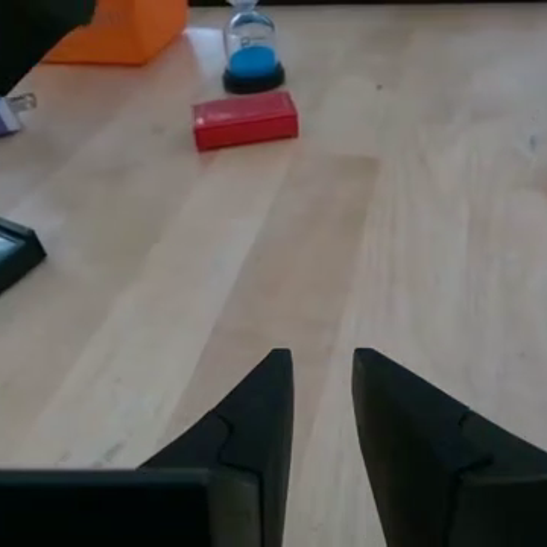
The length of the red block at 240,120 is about 6.0 centimeters.
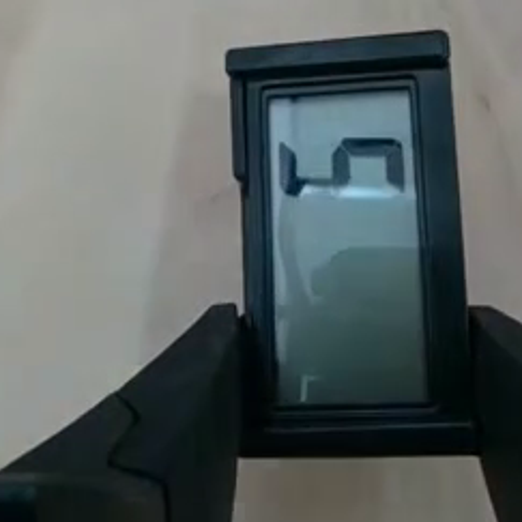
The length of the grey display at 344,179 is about 4.6 centimeters.
